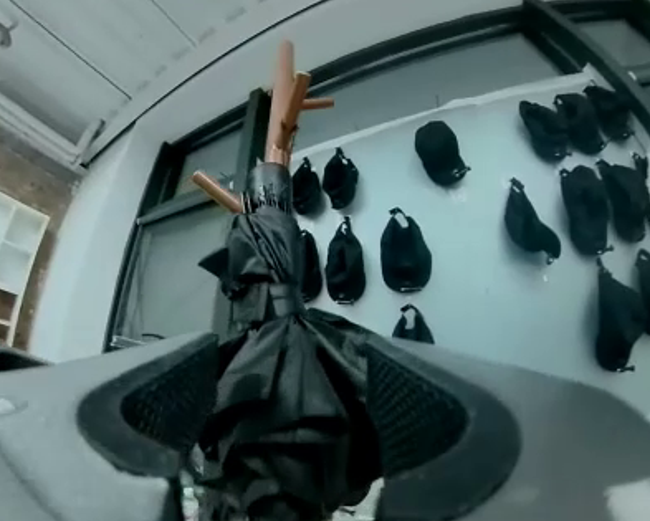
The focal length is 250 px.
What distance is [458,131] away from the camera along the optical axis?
32.02 inches

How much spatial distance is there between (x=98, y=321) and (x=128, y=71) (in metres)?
1.756

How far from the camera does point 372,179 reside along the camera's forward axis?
0.900 metres

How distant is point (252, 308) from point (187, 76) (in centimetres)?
172.6

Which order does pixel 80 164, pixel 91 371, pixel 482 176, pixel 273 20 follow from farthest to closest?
pixel 80 164 → pixel 273 20 → pixel 482 176 → pixel 91 371

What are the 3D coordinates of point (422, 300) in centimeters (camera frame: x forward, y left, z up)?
(73.0, -28.3, -11.8)

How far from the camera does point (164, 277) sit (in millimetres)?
1156

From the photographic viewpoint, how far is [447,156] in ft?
2.471

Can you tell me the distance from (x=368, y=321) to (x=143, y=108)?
2007 millimetres

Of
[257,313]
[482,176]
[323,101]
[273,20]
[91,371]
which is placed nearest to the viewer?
[91,371]

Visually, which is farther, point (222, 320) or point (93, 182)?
point (93, 182)

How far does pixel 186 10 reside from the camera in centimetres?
88.3

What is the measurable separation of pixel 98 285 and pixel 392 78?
1.998 metres

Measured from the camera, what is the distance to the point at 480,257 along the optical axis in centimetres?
69.6

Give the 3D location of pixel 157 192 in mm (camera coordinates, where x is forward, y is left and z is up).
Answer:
(1501, 1189, 457)

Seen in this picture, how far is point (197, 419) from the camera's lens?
0.263ft

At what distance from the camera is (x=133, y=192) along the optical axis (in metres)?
1.327

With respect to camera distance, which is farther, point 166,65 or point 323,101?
point 166,65

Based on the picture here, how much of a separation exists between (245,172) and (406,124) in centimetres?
71.6

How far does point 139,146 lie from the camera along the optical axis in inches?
54.07

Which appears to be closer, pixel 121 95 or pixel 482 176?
pixel 482 176

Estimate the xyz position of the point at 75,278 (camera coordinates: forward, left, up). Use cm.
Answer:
(98.0, 132.9, -16.0)

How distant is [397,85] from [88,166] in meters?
2.810
